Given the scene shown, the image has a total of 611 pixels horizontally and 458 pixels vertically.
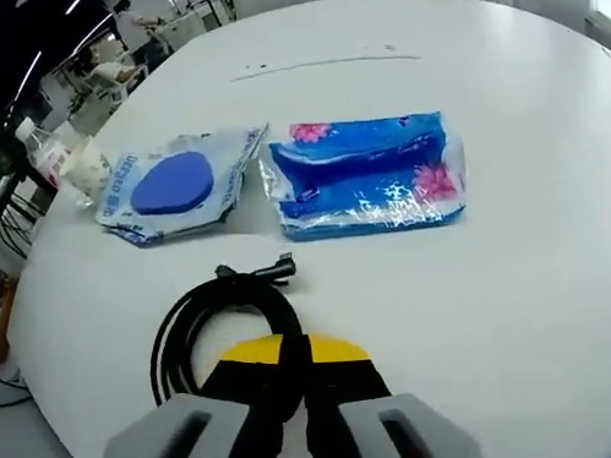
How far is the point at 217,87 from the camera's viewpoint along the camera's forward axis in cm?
35.4

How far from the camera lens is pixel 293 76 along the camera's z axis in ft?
0.997

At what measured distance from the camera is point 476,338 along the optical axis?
4.44 inches

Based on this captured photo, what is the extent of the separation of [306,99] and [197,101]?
19.9 cm

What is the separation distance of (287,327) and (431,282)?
0.086 metres

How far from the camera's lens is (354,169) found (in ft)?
0.556

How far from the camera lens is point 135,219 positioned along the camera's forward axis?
0.735 feet

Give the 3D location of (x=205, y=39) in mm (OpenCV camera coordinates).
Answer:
(-335, -650, 664)

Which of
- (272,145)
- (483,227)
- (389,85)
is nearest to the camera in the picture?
(483,227)

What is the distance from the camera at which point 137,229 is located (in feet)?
0.707

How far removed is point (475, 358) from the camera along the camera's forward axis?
0.352 ft

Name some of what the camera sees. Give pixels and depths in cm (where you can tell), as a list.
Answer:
- cable (203, 319)
- pouch (175, 185): 22.4 cm

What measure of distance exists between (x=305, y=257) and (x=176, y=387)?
0.391 ft

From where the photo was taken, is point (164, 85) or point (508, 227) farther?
point (164, 85)

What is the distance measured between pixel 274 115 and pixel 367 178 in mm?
147

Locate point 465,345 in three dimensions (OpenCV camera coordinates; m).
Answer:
(0.090, 0.065, 0.113)

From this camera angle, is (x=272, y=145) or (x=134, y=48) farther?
(x=134, y=48)

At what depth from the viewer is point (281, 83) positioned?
0.980 feet
